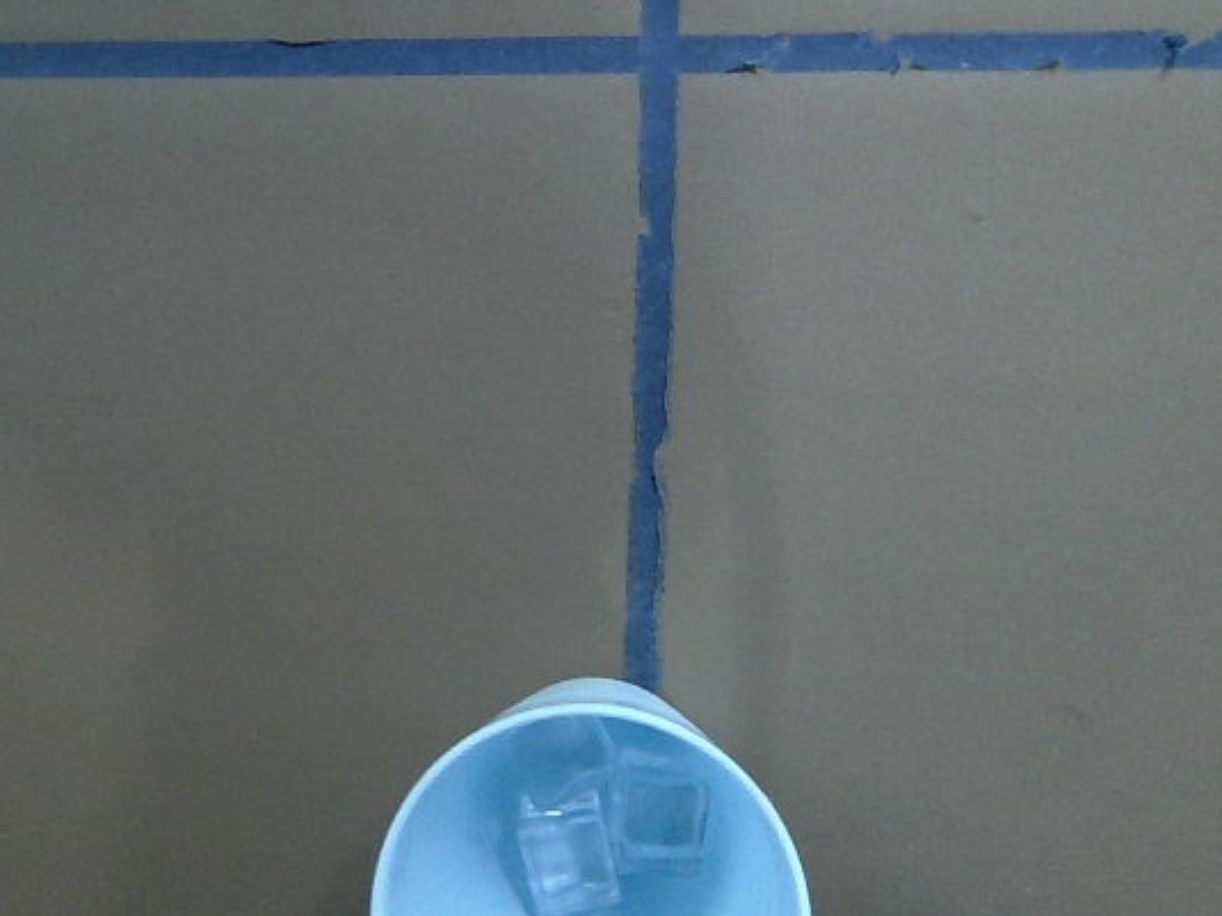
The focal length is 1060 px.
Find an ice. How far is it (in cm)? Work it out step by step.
Position in the image: (567, 853)
Opposite edges: (557, 803), (578, 913)
Size in pixels = sqrt((578 - 557)^2 + (913 - 803)^2) = 112 px
Actual size ≈ 2.6 cm
Distance = focal length * actual size / size in pixels = 1060 * 2.6 / 112 = 24.6 cm
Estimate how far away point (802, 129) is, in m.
0.27
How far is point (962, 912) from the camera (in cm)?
25.9
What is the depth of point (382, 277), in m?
0.28
